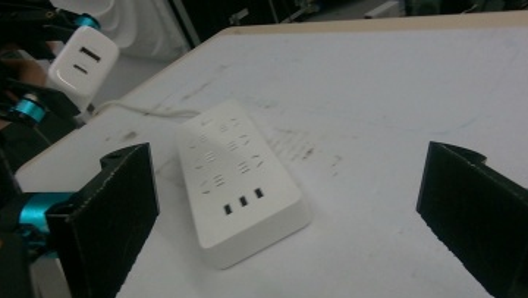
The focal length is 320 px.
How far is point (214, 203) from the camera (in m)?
0.267
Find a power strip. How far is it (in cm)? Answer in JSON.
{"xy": [250, 210], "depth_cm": 24.6}
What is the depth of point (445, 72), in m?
0.339
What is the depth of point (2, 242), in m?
0.057
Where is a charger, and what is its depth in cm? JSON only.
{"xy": [82, 65], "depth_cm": 20.0}
